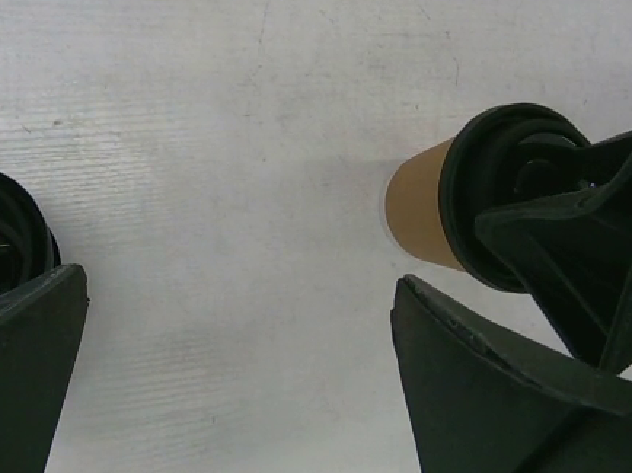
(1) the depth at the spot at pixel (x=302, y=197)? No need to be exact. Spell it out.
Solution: thirty-four centimetres
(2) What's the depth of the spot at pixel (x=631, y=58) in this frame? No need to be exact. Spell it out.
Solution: forty-three centimetres
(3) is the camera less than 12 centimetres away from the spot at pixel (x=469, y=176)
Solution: no
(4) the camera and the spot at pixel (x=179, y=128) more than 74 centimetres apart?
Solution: no
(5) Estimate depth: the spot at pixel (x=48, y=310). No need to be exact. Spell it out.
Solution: twelve centimetres
